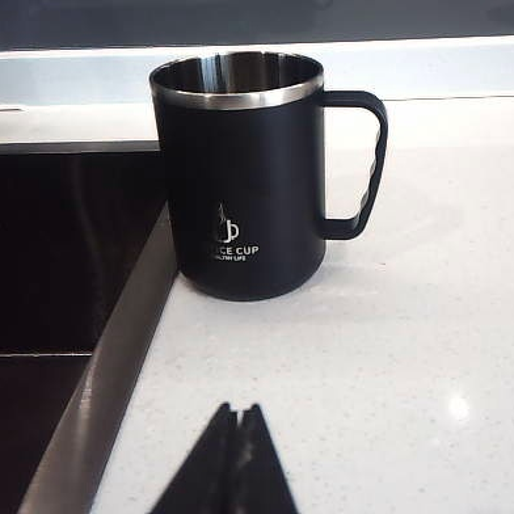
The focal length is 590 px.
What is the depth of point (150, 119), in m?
0.562
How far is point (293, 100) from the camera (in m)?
0.248
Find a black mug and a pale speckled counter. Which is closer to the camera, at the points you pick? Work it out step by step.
Black mug: pixel (249, 180), depth ~ 25.3 cm
Pale speckled counter: pixel (502, 319), depth ~ 28.1 cm
Depths: 25.3 < 28.1
Closer: black mug
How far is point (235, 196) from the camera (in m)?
0.256
